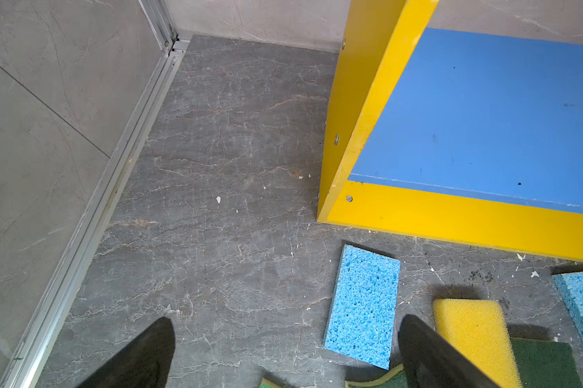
Q: Would pushing the plain yellow rectangular foam sponge at pixel [470, 323] toward the gripper mean moving it leftward in the camera's view? Format: JSON
A: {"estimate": "yes"}
Q: Suppose the picture is reflected across a vertical line. Would the light blue sponge at pixel [361, 323] then sit to the right or left of the plain yellow rectangular foam sponge at pixel [470, 323]? Format: JSON
A: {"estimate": "right"}
